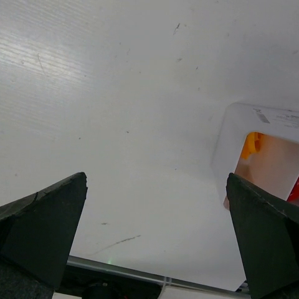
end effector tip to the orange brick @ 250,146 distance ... 0.163 m.
